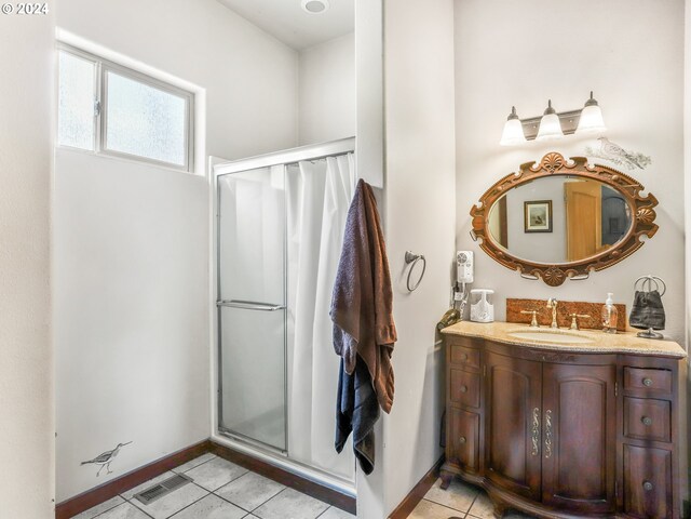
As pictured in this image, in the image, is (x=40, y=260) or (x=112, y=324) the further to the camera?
(x=112, y=324)

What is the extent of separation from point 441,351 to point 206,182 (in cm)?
198

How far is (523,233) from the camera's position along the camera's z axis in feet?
8.16

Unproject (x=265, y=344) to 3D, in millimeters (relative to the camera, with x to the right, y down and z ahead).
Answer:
(-524, 553, 2471)

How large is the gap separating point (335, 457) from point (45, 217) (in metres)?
1.87

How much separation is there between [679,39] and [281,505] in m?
3.35

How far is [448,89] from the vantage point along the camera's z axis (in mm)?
2582

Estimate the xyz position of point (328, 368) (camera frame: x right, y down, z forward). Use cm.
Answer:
(-9, 62, 215)

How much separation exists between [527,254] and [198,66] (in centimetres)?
256

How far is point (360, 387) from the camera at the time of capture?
1720 mm

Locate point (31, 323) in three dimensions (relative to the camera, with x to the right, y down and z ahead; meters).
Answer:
(-0.65, 0.13, 0.79)

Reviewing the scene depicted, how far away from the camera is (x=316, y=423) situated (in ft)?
7.17

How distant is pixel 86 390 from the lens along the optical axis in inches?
81.0

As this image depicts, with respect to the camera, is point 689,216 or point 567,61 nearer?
point 689,216

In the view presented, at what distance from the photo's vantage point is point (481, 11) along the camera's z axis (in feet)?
8.57

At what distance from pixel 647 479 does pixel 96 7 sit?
3.66m

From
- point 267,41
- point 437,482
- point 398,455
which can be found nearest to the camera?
point 398,455

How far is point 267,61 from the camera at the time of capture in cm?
318

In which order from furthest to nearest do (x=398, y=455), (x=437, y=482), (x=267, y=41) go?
(x=267, y=41), (x=437, y=482), (x=398, y=455)

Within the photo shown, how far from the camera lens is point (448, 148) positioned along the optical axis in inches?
101

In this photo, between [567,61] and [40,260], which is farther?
[567,61]

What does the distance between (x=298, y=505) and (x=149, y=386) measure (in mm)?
1137

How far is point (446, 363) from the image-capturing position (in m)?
2.26
